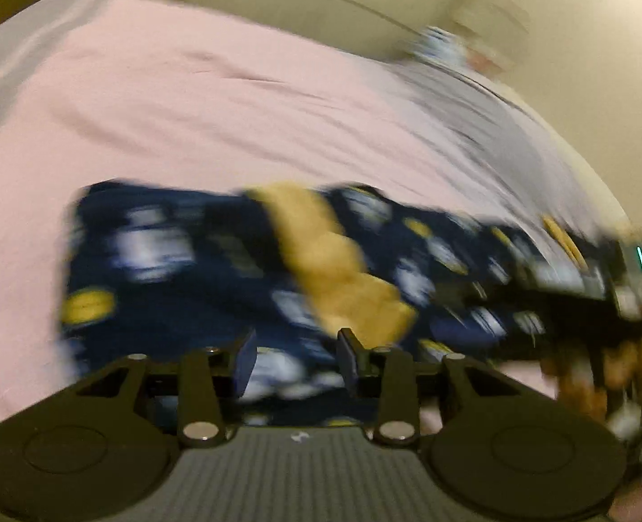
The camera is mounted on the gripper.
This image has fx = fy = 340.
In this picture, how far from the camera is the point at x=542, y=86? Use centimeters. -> The camera is 134.2 cm from the point at x=542, y=86.
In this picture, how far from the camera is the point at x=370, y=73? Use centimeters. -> The camera is 100.1 cm from the point at x=370, y=73.
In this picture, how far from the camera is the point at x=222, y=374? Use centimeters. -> The camera is 8.8 cm from the point at x=222, y=374.
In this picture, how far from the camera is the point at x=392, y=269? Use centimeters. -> The camera is 35.4 cm from the point at x=392, y=269.
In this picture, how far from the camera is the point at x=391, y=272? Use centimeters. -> The camera is 35.1 cm from the point at x=391, y=272.
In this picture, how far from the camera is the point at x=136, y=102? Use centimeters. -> The camera is 41.6 cm from the point at x=136, y=102.
